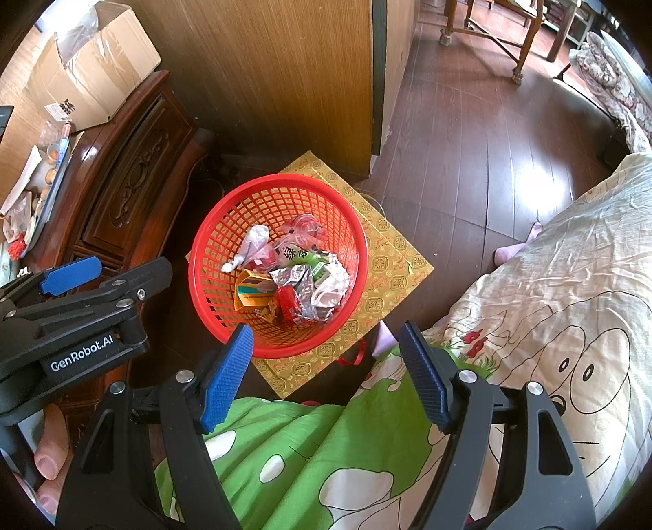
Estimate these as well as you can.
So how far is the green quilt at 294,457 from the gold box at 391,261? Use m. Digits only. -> 0.344
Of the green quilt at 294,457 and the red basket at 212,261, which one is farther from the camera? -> red basket
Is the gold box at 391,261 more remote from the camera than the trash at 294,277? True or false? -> True
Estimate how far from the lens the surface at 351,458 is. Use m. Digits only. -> 0.168
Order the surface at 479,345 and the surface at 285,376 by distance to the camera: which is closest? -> surface at 479,345
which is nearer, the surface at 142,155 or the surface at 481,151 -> surface at 142,155
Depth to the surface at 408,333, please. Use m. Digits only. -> 0.094
